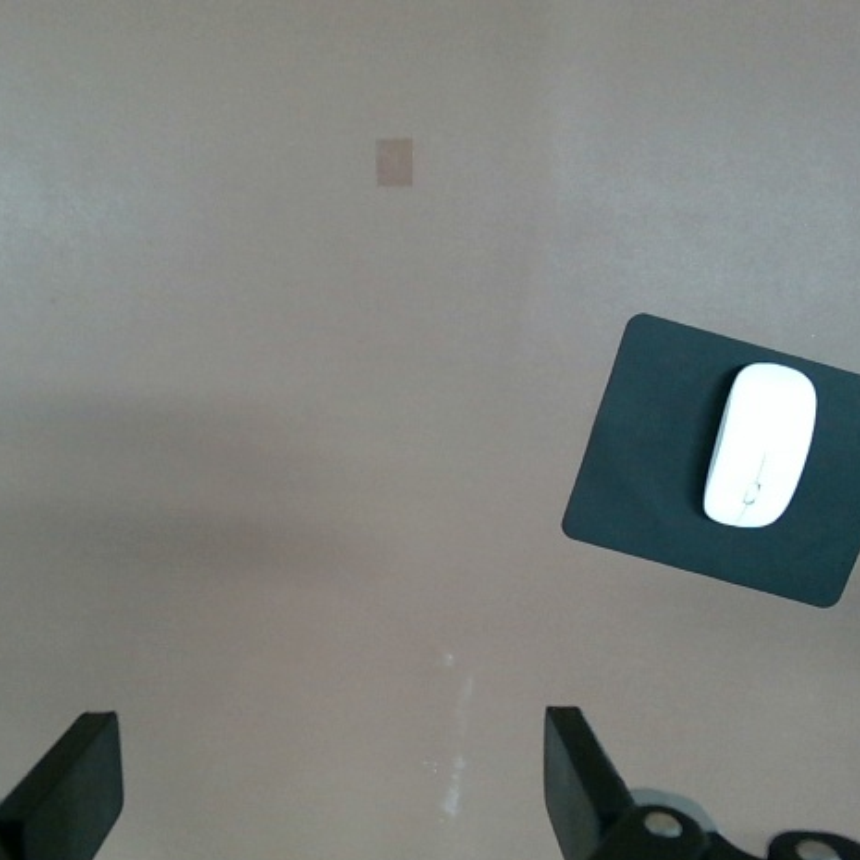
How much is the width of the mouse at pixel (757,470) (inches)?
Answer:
about 2.3 inches
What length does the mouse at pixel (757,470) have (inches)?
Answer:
about 4.4 inches
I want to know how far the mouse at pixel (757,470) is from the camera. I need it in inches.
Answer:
about 18.6 inches
